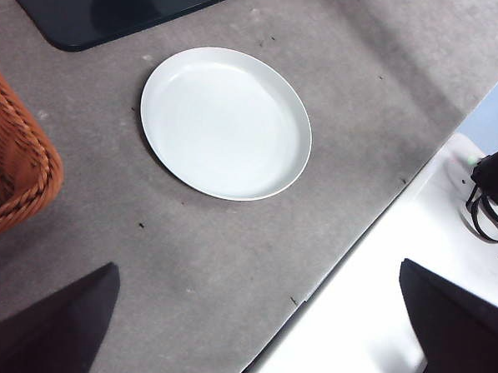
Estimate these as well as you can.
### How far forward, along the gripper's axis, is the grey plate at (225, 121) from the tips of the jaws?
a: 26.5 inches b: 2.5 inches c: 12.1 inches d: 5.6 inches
c: 12.1 inches

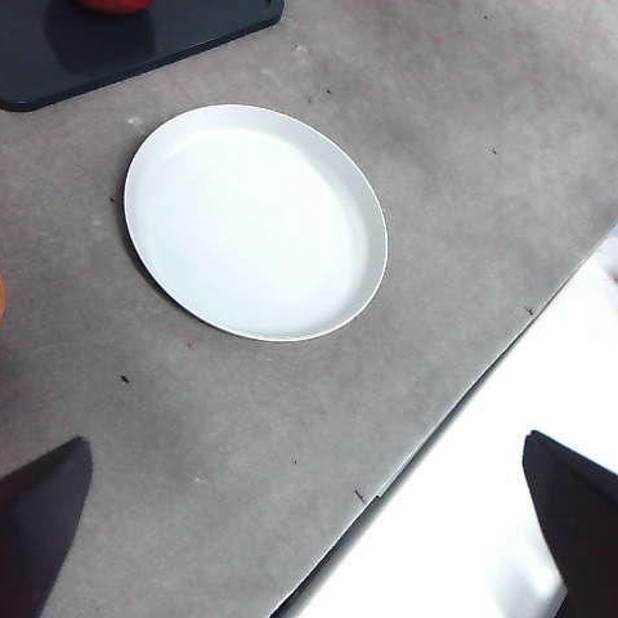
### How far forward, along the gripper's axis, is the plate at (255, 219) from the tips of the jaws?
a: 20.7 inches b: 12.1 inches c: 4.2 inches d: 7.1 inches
b: 12.1 inches

